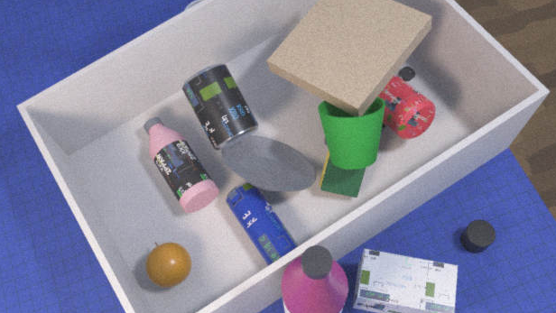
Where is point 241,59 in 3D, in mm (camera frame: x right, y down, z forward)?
(-64, -169, 1013)

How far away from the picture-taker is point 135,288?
798mm

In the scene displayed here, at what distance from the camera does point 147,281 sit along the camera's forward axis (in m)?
0.854

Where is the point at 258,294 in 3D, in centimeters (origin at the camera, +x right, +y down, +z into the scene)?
(-2.5, 17.8, 73.8)

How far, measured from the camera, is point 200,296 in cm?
84.2

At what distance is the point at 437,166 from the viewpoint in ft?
2.432

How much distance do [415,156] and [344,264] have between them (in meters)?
0.209

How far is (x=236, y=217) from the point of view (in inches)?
33.77

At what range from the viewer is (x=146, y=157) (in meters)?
0.941

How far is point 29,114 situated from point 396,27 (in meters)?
0.532

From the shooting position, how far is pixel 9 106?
0.996 metres

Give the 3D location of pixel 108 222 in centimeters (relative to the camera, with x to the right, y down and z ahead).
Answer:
(-26.8, 10.5, 89.5)

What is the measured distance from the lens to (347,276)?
85.1 centimetres

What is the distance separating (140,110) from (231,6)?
0.234 m

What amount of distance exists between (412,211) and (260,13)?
0.400 m

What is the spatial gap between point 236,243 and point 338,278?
0.893 feet

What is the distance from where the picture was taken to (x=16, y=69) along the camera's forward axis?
3.377 ft
